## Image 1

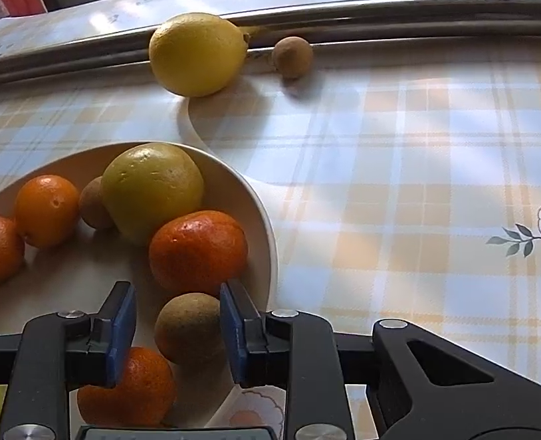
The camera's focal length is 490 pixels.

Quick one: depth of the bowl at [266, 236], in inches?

roughly 7.6 inches

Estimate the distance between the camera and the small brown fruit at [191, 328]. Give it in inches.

roughly 6.4 inches

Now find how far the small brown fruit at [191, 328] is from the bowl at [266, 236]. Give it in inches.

roughly 1.9 inches

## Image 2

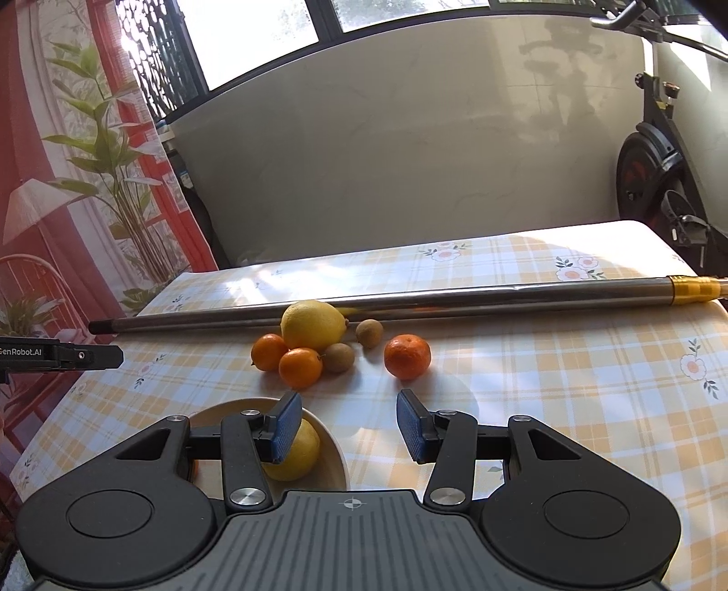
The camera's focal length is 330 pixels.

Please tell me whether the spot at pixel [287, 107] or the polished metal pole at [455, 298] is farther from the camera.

the spot at pixel [287, 107]

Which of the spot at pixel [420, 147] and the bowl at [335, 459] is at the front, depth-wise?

the bowl at [335, 459]

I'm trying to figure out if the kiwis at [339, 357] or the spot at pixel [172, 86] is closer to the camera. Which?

the kiwis at [339, 357]

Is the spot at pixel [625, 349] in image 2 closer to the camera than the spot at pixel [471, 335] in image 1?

no

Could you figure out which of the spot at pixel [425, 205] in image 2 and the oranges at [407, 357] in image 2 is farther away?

the spot at pixel [425, 205] in image 2

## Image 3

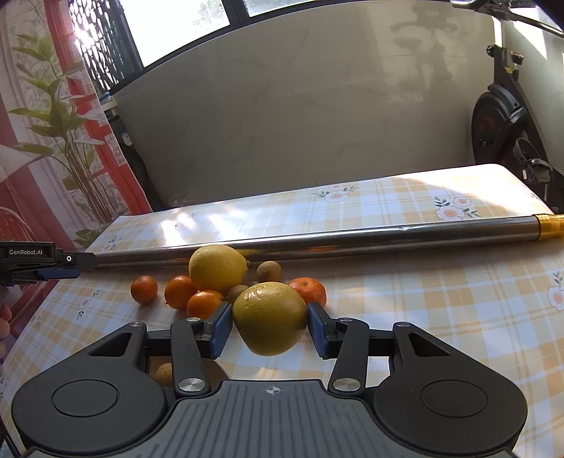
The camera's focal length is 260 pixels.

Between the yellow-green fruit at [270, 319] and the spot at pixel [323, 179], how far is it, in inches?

roughly 54.6 inches

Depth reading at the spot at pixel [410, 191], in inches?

roughly 13.4 inches

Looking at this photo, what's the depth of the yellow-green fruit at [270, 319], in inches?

roughly 4.8 inches

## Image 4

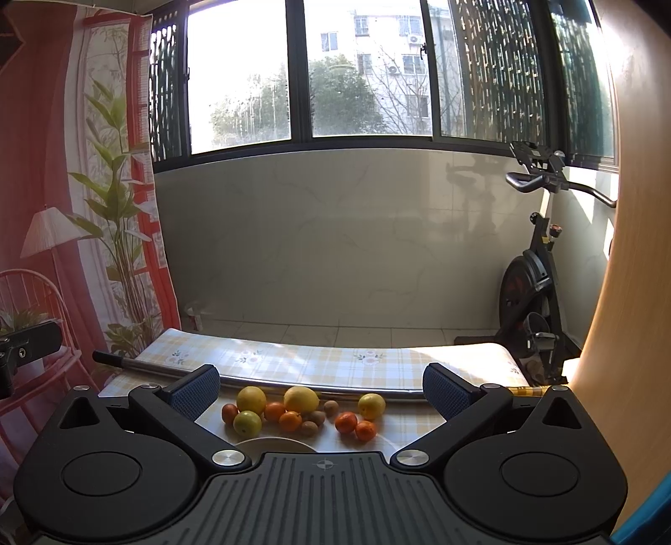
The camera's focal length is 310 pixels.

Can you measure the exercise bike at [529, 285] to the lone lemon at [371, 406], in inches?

roughly 40.2 inches

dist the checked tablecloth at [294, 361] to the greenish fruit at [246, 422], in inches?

roughly 9.7 inches

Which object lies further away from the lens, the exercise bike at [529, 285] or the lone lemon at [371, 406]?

the exercise bike

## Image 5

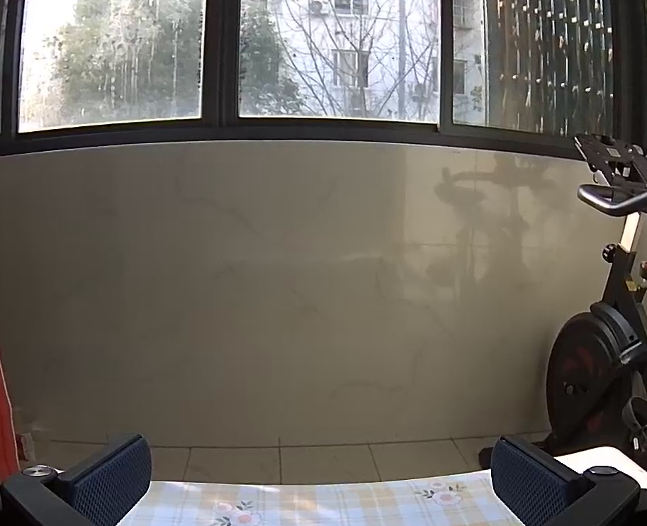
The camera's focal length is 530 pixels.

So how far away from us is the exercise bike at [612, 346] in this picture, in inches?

roughly 50.1 inches

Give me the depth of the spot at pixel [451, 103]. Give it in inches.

roughly 66.3 inches

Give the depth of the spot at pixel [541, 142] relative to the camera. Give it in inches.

roughly 65.2 inches

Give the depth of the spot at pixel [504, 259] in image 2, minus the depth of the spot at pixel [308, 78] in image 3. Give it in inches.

-27.6 inches

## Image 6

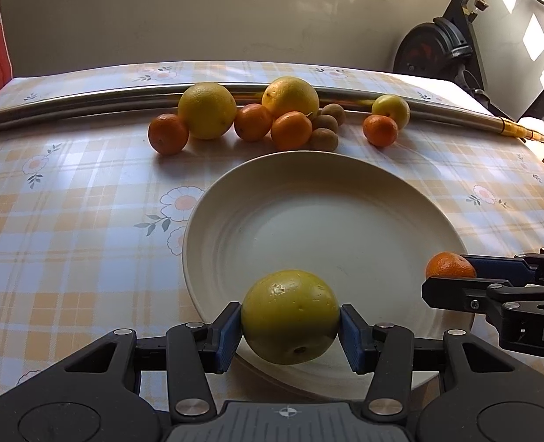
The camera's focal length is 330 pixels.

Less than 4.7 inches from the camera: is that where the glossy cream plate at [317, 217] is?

no

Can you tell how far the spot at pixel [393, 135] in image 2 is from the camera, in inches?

roughly 48.8 inches

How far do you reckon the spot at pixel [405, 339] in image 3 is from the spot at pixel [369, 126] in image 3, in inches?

roughly 52.7 inches

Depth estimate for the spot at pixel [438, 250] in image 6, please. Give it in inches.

roughly 9.1 inches

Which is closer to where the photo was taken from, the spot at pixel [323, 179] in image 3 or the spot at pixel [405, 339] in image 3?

the spot at pixel [405, 339] in image 3

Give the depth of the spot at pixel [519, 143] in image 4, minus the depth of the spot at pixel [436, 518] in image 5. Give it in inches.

17.6 inches

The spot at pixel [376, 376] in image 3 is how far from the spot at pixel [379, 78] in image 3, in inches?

roughly 51.3 inches

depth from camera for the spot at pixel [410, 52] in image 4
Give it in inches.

roughly 50.2 inches

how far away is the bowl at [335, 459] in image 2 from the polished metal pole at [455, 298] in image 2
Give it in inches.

roughly 7.4 inches

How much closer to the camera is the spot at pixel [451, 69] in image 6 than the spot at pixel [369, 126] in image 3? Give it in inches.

6.0 inches

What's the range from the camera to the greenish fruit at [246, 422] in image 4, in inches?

roughly 18.8 inches

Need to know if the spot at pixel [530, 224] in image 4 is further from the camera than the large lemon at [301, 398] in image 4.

yes

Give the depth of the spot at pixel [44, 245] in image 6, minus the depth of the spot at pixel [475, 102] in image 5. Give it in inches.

-60.3 inches

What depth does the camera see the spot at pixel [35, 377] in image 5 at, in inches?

roughly 61.9 inches

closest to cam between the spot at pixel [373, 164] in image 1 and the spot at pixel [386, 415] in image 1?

the spot at pixel [386, 415] in image 1

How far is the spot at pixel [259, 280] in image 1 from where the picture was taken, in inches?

roughly 7.3 inches

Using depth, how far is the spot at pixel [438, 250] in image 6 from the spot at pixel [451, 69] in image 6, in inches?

roughly 44.3 inches

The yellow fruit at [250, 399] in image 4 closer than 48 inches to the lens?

yes

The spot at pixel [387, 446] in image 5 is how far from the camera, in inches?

roughly 67.1 inches

